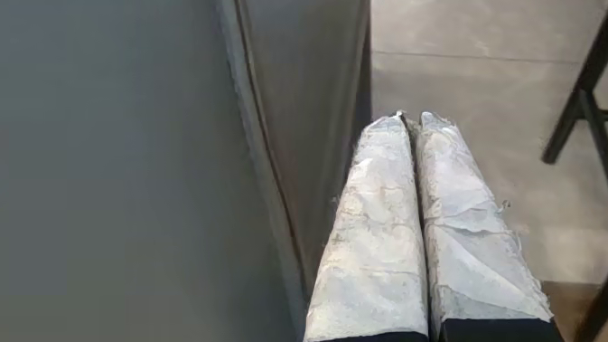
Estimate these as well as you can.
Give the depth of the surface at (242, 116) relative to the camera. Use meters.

0.118 m

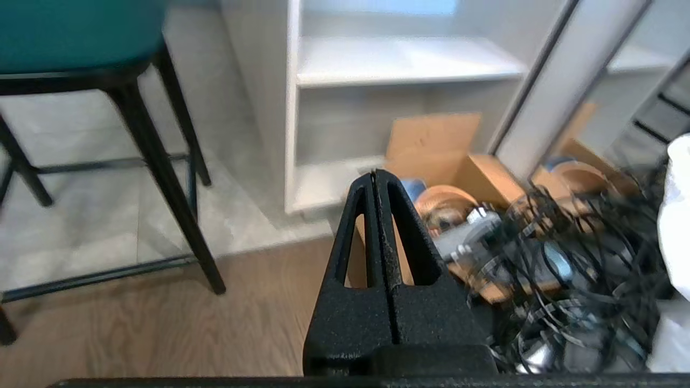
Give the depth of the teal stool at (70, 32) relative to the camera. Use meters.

0.363 m

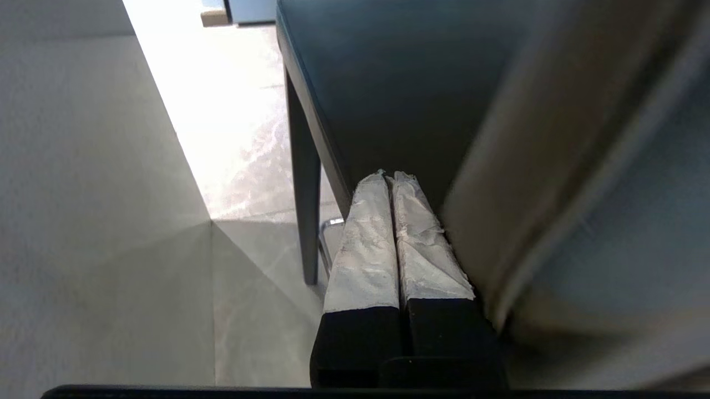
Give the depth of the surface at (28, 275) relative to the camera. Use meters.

0.232 m

